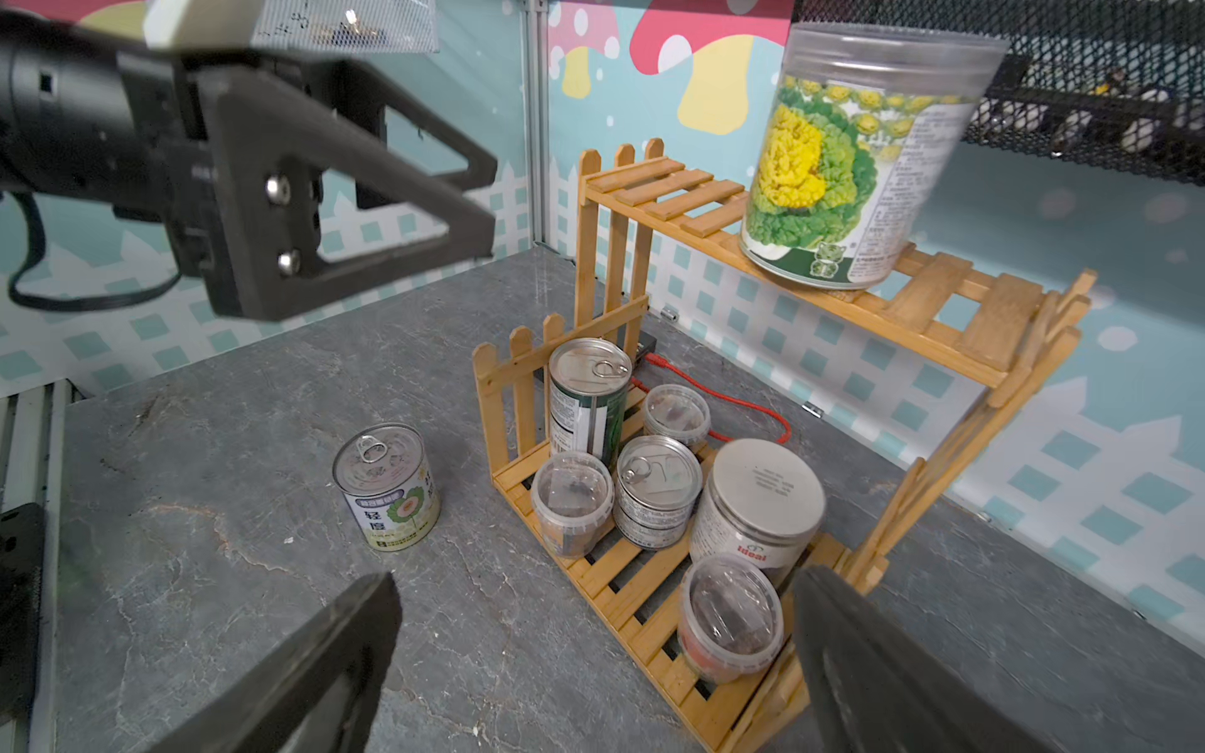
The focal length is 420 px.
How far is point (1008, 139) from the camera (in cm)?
26.0
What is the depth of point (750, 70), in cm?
51.2
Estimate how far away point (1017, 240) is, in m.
0.398
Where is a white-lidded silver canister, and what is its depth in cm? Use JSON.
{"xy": [760, 506], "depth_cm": 31.1}
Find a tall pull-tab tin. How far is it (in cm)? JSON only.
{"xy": [589, 397], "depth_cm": 36.1}
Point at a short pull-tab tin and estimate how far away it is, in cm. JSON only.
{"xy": [658, 485], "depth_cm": 37.1}
